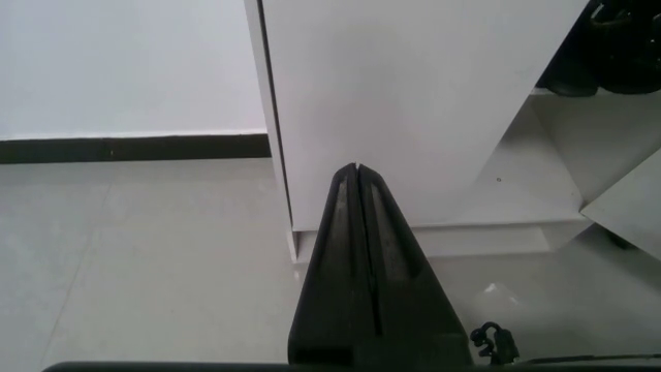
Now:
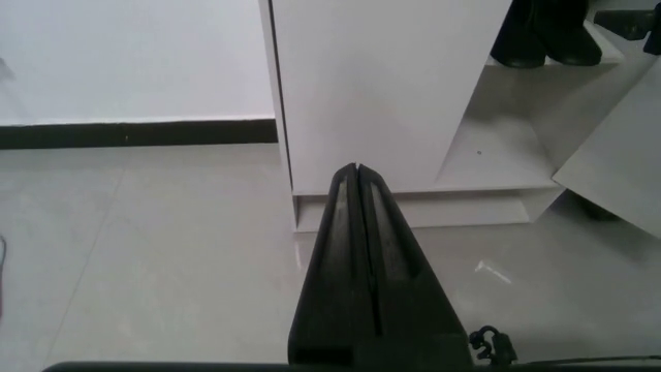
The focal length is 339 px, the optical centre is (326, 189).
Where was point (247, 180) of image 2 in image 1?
[242, 200]
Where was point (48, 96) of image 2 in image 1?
[23, 109]
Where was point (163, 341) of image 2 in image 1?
out of view
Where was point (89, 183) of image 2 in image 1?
[71, 202]
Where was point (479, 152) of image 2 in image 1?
[499, 180]
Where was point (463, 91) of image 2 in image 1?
[491, 128]
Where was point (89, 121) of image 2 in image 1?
[70, 135]
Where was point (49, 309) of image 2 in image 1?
[23, 348]
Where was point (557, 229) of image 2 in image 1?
[579, 260]
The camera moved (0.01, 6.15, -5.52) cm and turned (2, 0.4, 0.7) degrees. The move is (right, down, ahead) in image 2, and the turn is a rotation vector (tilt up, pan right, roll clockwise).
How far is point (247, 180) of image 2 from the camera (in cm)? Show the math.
Match in image 1: (242, 200)
Lens distortion: small
With the camera's turn undone = (242, 200) rotated by (-2, -0.4, -0.7) degrees = (240, 213)
Parallax in y = 213 - 180 = 33 px
Pixels from centre = 213 - 189 = 24 px
Depth = (focal length * move down - pixels from centre * move ahead) / parallax = (339 * 6.15 - 24 * (-5.52)) / 33 = (2084.85 - (-132.48)) / 33 = 2217.33 / 33 = 67.2 cm
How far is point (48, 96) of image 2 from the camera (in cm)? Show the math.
Match in image 1: (23, 109)
Lens distortion: small
With the camera's turn undone = (23, 109) rotated by (-2, -0.4, -0.7) degrees = (20, 125)
Parallax in y = 125 - 96 = 29 px
Pixels from centre = 125 - 189 = -64 px
Depth = (focal length * move down - pixels from centre * move ahead) / parallax = (339 * 6.15 - (-64) * (-5.52)) / 29 = (2084.85 - 353.28) / 29 = 1731.57 / 29 = 59.7 cm
